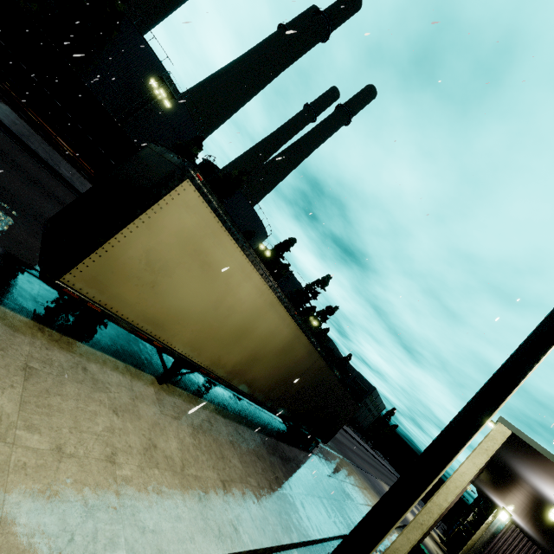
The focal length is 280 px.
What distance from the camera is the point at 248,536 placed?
201 inches

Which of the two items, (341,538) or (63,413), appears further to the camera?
(341,538)

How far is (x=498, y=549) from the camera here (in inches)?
494

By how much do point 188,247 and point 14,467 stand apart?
3.51 meters

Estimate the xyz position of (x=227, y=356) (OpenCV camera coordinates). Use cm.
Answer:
(-128, 203, 710)

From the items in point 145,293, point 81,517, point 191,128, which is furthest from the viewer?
point 191,128

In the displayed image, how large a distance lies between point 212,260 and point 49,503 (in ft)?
12.8

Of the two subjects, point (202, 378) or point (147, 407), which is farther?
point (202, 378)

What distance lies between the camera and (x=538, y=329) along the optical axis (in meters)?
2.56

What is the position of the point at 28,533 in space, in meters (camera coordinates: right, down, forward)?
(-2.25, 2.33, 2.52)

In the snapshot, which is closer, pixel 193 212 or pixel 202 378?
pixel 193 212

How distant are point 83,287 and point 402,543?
740cm

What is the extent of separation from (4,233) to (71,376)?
4.42 m

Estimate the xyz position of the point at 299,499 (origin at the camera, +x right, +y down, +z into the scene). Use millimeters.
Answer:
(701, 6808, 8461)

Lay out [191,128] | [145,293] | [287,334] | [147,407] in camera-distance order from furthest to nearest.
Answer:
[191,128] → [287,334] → [147,407] → [145,293]

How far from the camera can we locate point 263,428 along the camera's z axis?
10797 millimetres

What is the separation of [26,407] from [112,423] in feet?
4.25

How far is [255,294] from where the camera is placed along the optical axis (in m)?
6.61

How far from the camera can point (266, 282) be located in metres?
6.59

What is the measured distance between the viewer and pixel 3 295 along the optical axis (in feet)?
14.6

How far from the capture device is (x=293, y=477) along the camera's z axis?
950 cm

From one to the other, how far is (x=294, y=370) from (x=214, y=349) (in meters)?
3.62

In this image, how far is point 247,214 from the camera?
154ft
